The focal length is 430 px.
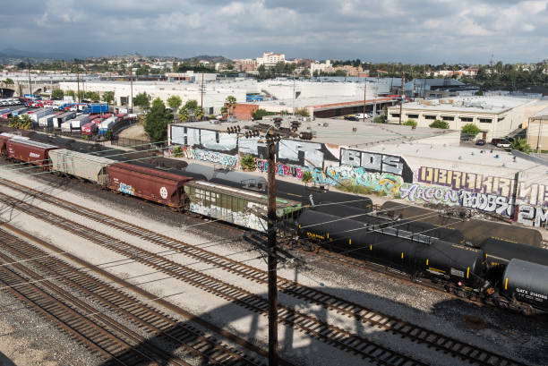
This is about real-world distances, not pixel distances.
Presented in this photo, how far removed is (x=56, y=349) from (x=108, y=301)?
405cm

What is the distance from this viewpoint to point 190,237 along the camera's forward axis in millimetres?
30422

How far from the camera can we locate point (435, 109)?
244 ft

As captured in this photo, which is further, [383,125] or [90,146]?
[383,125]

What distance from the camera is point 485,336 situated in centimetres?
1853

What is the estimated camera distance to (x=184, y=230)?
104ft

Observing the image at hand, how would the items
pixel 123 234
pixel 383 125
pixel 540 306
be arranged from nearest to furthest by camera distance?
pixel 540 306
pixel 123 234
pixel 383 125

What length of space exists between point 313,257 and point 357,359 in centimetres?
1021

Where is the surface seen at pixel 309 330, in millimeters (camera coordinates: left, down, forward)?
(-1550, 6474, 18891)

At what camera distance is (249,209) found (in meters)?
27.7

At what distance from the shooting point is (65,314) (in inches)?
800

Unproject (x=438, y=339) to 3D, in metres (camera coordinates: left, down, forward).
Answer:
(-6.96, 6.63, 18.25)

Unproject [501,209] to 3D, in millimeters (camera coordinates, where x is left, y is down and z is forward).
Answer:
(-18221, 2148, 34469)

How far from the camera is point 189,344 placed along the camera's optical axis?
18.0 metres

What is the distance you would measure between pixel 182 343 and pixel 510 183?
1115 inches

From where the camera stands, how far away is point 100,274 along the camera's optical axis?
24641 mm

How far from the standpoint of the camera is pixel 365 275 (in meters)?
24.3

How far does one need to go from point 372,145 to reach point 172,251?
26.6 meters

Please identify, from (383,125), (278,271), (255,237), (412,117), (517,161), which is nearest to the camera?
(255,237)

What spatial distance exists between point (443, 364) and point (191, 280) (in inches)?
528

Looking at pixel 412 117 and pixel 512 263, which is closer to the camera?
pixel 512 263

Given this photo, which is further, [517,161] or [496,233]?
[517,161]

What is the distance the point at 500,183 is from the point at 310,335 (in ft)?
78.2
